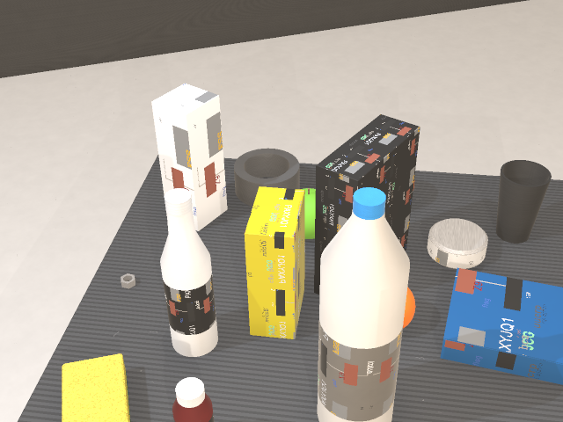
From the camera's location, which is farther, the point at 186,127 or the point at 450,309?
the point at 186,127

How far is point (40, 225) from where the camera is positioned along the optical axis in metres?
2.646

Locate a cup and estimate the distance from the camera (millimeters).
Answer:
(520, 199), 1049 millimeters

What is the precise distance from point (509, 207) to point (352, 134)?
82.43 inches

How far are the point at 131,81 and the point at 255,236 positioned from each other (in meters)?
2.885

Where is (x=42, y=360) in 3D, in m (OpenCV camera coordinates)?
(-0.695, 0.436, 2.122)

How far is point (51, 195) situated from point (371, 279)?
2328mm

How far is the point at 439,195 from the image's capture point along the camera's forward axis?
1.209 m

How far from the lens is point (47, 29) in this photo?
3.564 m

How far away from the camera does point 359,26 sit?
13.395ft

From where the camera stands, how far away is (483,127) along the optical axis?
3162 millimetres

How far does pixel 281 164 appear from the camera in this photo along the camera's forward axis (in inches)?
48.71

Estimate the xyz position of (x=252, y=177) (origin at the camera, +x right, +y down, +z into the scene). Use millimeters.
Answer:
(-48, -55, 1176)

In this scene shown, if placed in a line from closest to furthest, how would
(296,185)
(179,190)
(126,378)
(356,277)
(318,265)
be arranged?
1. (356,277)
2. (179,190)
3. (126,378)
4. (318,265)
5. (296,185)

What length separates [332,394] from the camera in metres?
0.789

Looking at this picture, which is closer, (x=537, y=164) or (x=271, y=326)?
(x=271, y=326)

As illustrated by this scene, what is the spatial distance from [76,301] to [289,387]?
1581 mm

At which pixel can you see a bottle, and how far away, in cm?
(187, 280), 85.4 cm

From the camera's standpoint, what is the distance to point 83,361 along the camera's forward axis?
881mm
